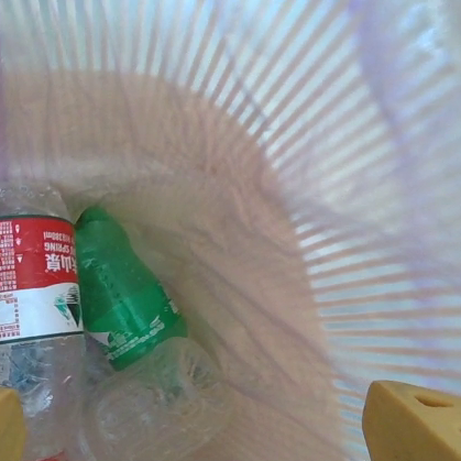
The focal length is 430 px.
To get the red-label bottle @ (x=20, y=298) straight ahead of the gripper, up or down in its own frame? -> down
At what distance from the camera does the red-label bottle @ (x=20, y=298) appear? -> 8.6 inches
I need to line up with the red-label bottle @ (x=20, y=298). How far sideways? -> 3.4 inches to the left
